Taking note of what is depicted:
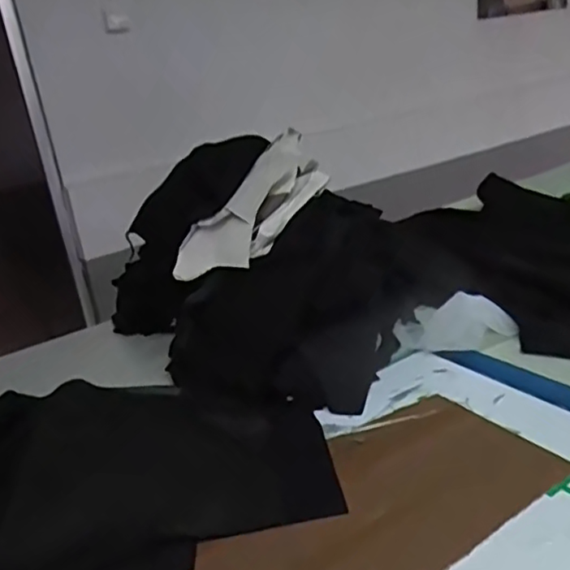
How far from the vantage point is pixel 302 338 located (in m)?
0.613

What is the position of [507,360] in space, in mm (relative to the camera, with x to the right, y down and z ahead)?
(233, 80, 635)

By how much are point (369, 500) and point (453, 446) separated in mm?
93

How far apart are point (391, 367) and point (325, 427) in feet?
0.404

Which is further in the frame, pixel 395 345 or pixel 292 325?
pixel 395 345

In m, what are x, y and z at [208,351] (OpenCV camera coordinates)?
(-0.081, 0.070, 0.643)

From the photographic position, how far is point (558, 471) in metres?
0.467

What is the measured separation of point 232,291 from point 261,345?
0.285 feet

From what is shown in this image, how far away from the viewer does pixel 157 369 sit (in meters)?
0.716

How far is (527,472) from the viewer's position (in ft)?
1.541

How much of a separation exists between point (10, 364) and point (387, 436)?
0.515m

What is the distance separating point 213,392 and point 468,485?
0.855ft

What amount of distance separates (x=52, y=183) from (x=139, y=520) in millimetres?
1791

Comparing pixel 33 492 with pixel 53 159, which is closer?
pixel 33 492

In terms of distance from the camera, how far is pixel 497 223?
113.8 centimetres

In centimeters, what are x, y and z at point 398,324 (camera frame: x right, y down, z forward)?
(13.5, 4.7, 72.3)

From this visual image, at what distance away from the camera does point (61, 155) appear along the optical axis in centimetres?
209.3

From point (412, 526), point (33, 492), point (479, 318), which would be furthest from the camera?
point (479, 318)

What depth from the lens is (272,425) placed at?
0.566 m

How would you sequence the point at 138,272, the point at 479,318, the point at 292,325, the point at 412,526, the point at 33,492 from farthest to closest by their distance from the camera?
the point at 138,272 → the point at 479,318 → the point at 292,325 → the point at 33,492 → the point at 412,526

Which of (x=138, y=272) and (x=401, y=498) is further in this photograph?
(x=138, y=272)

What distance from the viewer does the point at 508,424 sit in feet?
1.746

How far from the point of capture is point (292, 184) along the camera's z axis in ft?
2.260
